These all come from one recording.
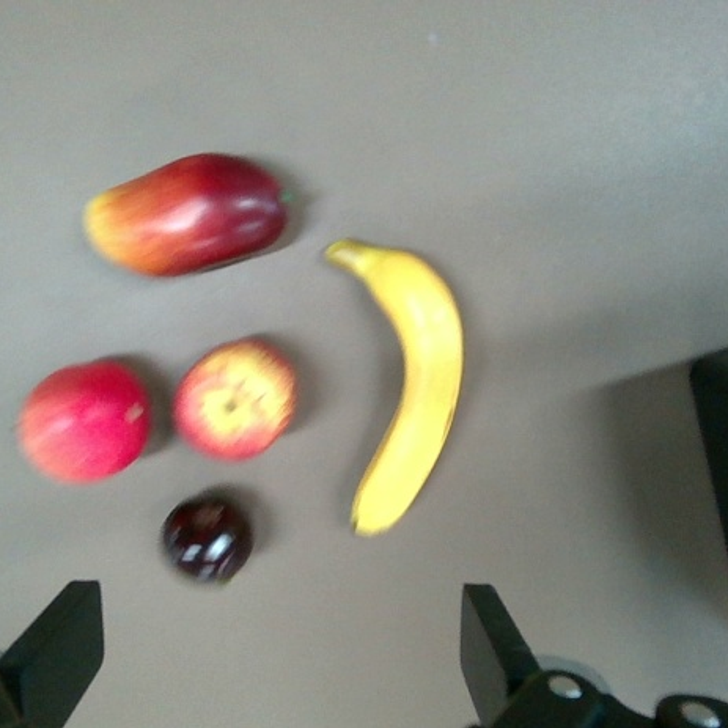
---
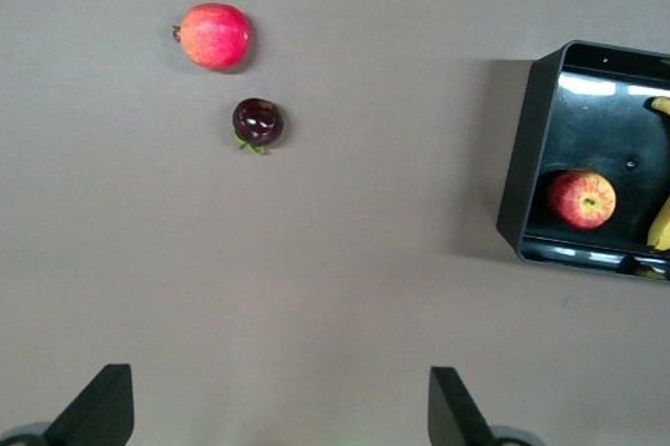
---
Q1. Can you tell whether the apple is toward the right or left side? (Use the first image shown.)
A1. left

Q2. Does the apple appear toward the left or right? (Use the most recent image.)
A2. right

